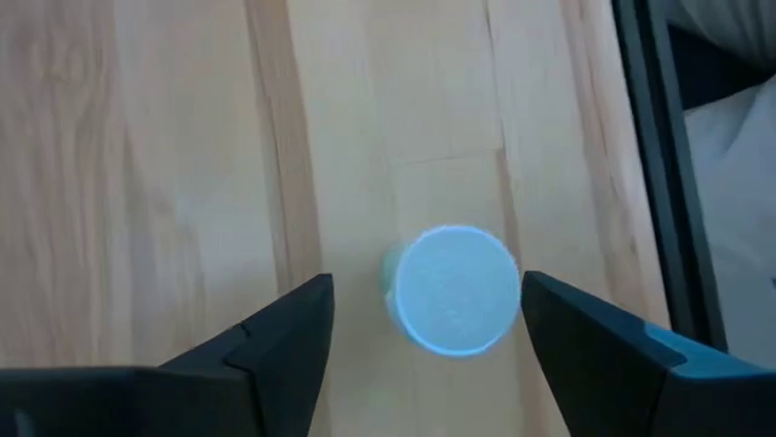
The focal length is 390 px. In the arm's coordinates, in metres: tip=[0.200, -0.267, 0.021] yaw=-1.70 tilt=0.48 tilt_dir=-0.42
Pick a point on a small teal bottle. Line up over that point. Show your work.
Small teal bottle: at (451, 291)
Where the gripper would land: (428, 290)
Offset right in the picture ≈ -0.003 m
Offset up in the picture ≈ 0.002 m
Picture right, in the arm's axes = (cos(yaw), sin(yaw)) = (cos(-1.70), sin(-1.70)) = (-0.129, -0.992)
Picture up, in the arm's axes = (-sin(yaw), cos(yaw)) = (0.992, -0.129)
Move = offset right * picture right + offset up * picture up = -0.003 * (-0.129, -0.992) + 0.002 * (0.992, -0.129) = (0.002, 0.003) m
New position = tip + move = (0.200, -0.267) + (0.002, 0.003) = (0.202, -0.264) m
Length of the move = sqrt(0.002^2 + 0.003^2) = 0.004 m
Lined up before the move (within 0.02 m)? 0.004 < 0.02, so yes
